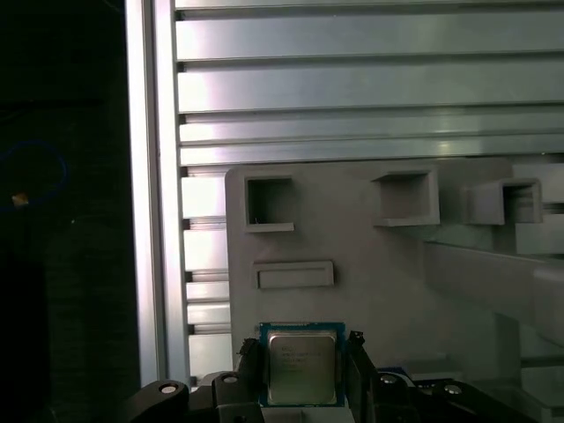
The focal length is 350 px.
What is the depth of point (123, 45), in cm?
110.4
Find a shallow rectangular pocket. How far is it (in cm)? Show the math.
Pixel: (302, 273)
Opposite edges: (253, 276), (332, 273)
Size in the image = sqrt((332 - 253)**2 + (276 - 273)**2) = 79 px
Physical size ~ 5.6 cm
Distance = focal length * physical size / size in the image = 350 * 5.6 / 79 = 24.8 cm
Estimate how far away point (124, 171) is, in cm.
110.9
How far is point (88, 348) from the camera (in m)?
1.11
